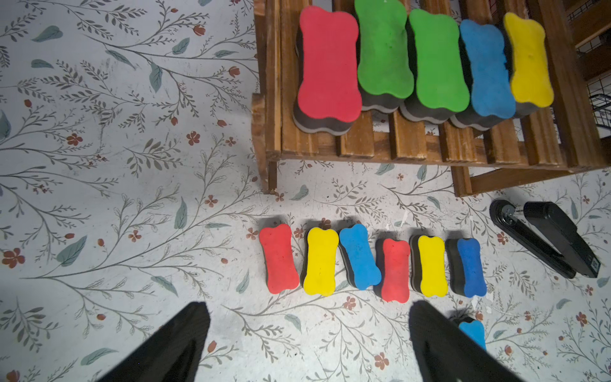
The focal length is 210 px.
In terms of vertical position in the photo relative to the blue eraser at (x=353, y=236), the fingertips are further down.
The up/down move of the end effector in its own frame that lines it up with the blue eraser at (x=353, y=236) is 0.08m down.
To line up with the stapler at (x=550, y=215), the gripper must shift right.
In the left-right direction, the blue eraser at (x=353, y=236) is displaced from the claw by 0.06m right.
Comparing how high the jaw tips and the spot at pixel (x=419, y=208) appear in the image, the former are lower.
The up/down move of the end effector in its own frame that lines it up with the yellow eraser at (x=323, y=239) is 0.08m down.
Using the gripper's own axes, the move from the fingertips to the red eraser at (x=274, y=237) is 0.03m left, 0.07m down and 0.13m forward.
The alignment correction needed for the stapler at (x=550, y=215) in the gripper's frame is 0.31m right and 0.06m down.
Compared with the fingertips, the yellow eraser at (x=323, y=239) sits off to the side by 0.02m right.
